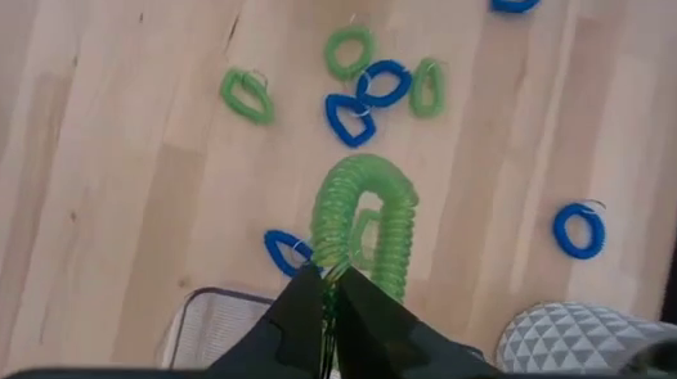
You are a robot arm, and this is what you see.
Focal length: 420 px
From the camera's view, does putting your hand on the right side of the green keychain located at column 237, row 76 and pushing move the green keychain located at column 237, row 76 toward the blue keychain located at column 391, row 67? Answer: No.
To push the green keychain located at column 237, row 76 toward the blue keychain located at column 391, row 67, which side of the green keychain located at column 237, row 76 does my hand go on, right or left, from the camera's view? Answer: Left.
